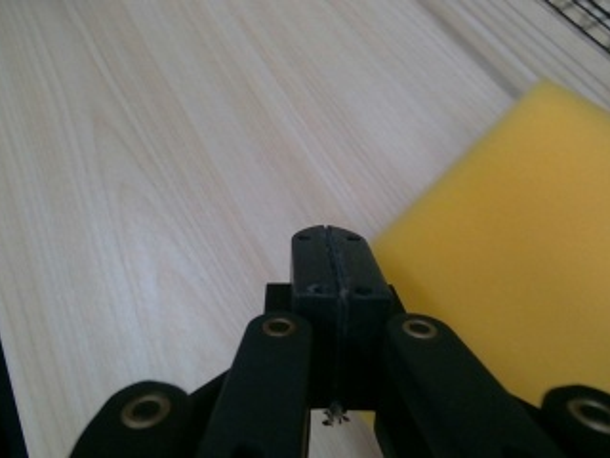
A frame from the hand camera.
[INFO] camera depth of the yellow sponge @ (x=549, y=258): 118 mm.
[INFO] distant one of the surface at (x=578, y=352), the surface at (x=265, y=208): The surface at (x=265, y=208).
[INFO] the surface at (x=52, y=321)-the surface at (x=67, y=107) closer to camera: The surface at (x=52, y=321).
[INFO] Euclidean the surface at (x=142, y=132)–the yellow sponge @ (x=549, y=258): 162 mm.
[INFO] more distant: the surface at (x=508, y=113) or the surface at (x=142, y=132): The surface at (x=142, y=132).
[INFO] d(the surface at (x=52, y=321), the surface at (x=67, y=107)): 102 mm.
